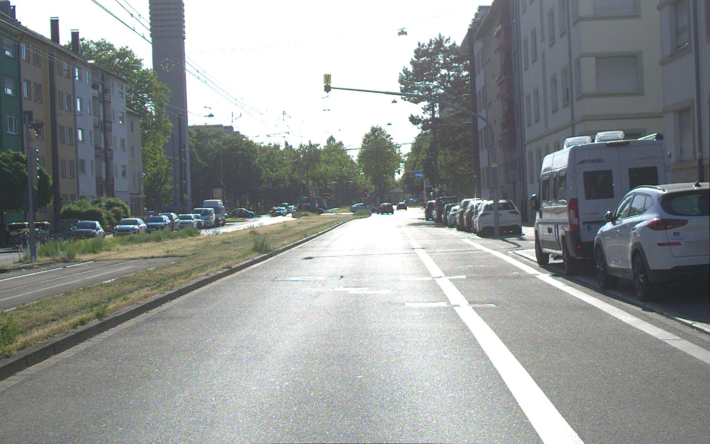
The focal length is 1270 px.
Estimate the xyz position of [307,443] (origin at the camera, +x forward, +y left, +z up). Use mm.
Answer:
(7958, 284, -1409)

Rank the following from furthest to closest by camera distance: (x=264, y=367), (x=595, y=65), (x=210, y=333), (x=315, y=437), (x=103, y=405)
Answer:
(x=595, y=65)
(x=210, y=333)
(x=264, y=367)
(x=103, y=405)
(x=315, y=437)

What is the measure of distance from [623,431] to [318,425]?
2077mm

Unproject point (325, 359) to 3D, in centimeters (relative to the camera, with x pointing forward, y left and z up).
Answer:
(1232, 26, -137)

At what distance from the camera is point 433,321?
16.3 metres

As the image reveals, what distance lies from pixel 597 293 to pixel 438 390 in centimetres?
1110

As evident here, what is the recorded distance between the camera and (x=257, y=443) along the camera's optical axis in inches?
322

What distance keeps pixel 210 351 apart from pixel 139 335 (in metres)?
2.06

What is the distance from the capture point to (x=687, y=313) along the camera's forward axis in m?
16.7

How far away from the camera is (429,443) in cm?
805

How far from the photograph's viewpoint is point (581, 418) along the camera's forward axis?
29.2 ft

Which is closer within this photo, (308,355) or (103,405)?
(103,405)

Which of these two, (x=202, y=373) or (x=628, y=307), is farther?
(x=628, y=307)

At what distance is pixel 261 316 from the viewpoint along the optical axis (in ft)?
56.1

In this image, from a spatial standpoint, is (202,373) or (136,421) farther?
(202,373)

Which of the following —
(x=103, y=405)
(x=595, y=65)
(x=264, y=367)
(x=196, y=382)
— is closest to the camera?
(x=103, y=405)

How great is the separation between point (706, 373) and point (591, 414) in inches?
102

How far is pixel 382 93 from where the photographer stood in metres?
50.4

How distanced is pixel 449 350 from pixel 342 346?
1.15 m

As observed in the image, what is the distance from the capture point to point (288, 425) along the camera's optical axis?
8.53 meters

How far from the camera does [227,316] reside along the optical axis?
56.0 feet

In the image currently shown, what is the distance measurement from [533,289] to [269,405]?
517 inches

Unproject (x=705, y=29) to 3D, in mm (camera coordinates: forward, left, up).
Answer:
(32896, -9144, 4855)
